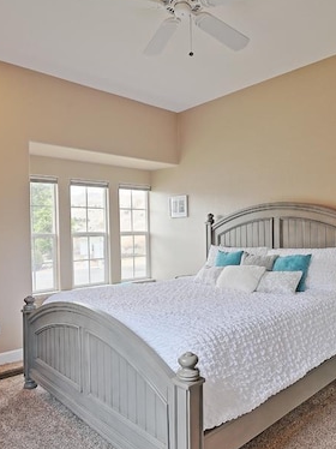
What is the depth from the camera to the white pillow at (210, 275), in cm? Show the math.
Edges: (194, 280), (223, 267)
Physical size parallel to the image plane ≈ 32.3 cm
Apparent size = √((223 − 194)² + (280 − 267)²) = 32 px
Focal length ≈ 360 px
Depth = focal length × physical size / apparent size = 360 × 32.3 / 32 = 363.4 cm
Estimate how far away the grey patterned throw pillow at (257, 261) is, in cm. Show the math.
Edges: (242, 256), (273, 263)
Physical size parallel to the image plane ≈ 31.5 cm
Apparent size = √((273 − 242)² + (263 − 256)²) = 32 px
Depth = focal length × physical size / apparent size = 360 × 31.5 / 32 = 354.4 cm
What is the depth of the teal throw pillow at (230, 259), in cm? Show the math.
Edges: (215, 258), (241, 258)
Physical size parallel to the image plane ≈ 27.8 cm
Apparent size = 241 − 215 = 26 px
Depth = focal length × physical size / apparent size = 360 × 27.8 / 26 = 384.9 cm
